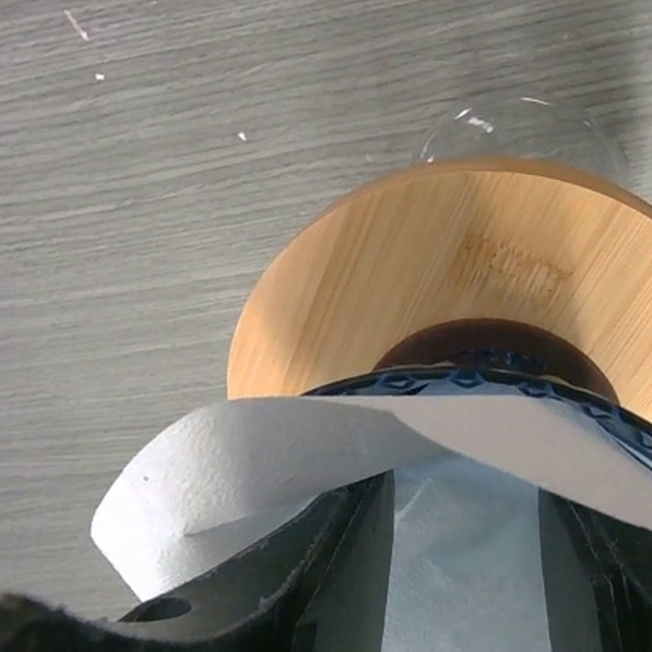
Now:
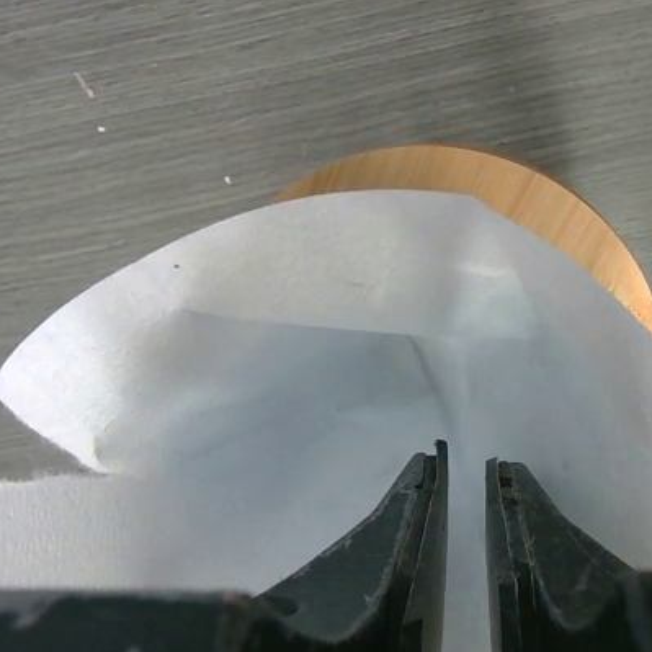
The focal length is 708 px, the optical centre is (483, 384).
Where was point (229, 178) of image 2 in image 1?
[244, 135]
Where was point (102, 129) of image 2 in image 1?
[100, 77]
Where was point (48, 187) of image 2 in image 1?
[47, 140]
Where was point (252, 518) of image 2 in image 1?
hidden
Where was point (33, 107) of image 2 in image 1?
[23, 50]
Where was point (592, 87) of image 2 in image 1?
out of view
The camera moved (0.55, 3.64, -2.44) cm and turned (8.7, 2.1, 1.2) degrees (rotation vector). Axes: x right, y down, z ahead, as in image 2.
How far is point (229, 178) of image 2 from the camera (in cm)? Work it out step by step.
In image 1: (244, 135)
Lens distortion: small
Without the rotation = (244, 135) rotated by (-8.7, -2.1, -1.2) degrees = (221, 253)
Shift in y = 253 - 178 = 75 px
Pixels from centre = 253 - 384 = -131 px
Depth = (focal length * move down - pixels from centre * move ahead) / shift = (708 * 3.64 - (-131) * (-2.44)) / 75 = (2577.12 - 319.64) / 75 = 2257.48 / 75 = 30.1 cm
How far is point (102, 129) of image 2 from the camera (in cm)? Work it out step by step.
In image 1: (100, 77)
Lens distortion: small
Without the rotation = (100, 77) rotated by (-8.7, -2.1, -1.2) degrees = (81, 201)
Shift in y = 201 - 129 = 72 px
Pixels from centre = 201 - 384 = -183 px
Depth = (focal length * move down - pixels from centre * move ahead) / shift = (708 * 3.64 - (-183) * (-2.44)) / 72 = (2577.12 - 446.52) / 72 = 2130.6 / 72 = 29.6 cm
